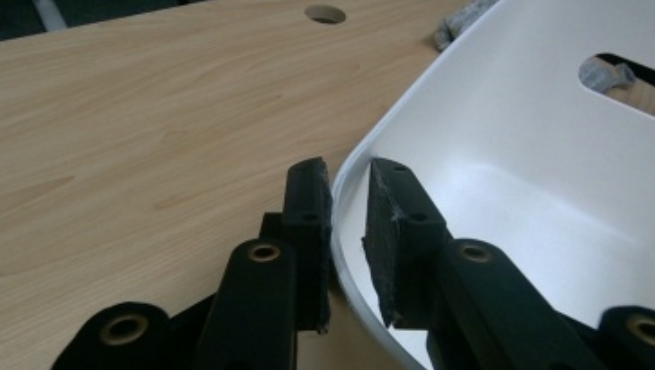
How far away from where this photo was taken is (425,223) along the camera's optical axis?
0.248 ft

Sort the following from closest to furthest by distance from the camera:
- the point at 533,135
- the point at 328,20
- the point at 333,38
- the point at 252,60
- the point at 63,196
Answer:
the point at 63,196 < the point at 533,135 < the point at 252,60 < the point at 333,38 < the point at 328,20

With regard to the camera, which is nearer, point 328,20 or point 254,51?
point 254,51

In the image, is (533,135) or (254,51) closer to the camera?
(533,135)

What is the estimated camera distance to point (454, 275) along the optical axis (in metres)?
0.067

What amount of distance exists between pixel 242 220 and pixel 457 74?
0.155m

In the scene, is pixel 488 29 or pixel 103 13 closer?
pixel 488 29

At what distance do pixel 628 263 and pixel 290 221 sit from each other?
27.1cm

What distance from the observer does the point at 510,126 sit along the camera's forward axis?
27.2 centimetres

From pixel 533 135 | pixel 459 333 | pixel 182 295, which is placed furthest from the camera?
pixel 533 135

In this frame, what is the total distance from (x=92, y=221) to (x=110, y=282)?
4.7 centimetres

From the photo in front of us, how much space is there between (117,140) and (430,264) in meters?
0.274

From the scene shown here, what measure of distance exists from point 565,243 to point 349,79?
22.5cm

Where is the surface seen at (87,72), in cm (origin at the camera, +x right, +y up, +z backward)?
(-21.0, 9.8, -32.6)

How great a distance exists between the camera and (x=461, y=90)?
233 millimetres

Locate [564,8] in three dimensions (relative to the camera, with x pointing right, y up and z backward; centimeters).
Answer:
(13.6, 10.2, -22.8)

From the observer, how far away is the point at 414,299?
8.2 cm

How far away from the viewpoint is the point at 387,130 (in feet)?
0.475

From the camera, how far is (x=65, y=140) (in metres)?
0.273

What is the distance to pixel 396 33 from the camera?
17.82 inches

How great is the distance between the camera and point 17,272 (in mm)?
206

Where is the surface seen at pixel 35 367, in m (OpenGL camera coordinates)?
(-0.140, -0.087, -0.179)

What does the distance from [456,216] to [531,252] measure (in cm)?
5.1
